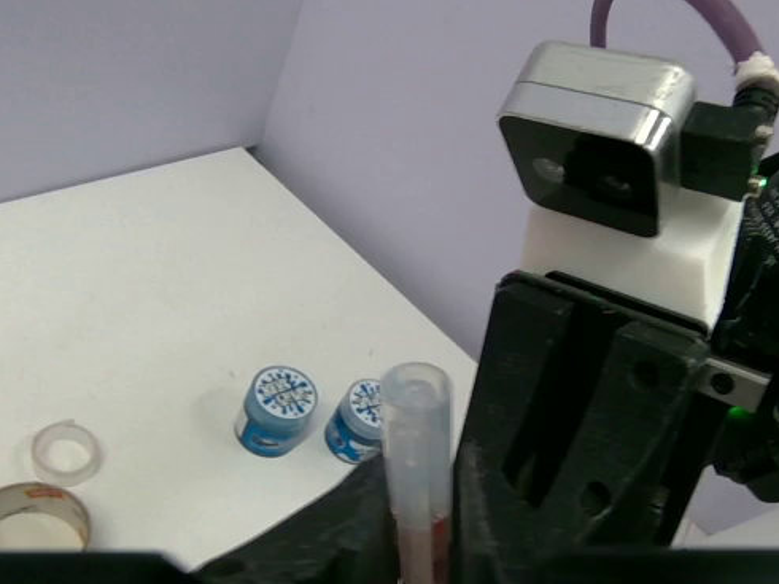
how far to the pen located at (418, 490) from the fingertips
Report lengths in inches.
Distance is 1.6 in.
